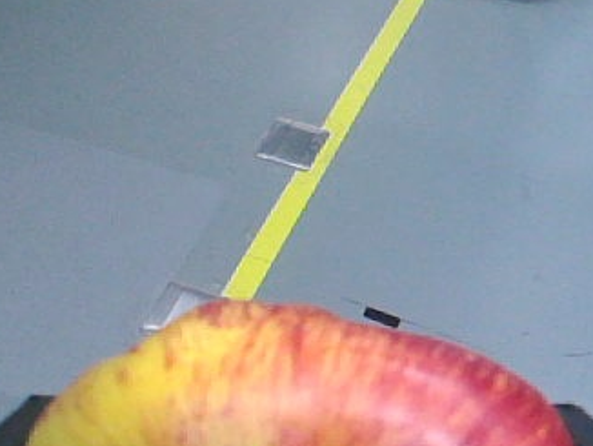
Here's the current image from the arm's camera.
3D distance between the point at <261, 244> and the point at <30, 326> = 0.42 m
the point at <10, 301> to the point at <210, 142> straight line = 0.50 m
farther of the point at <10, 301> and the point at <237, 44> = the point at <237, 44>
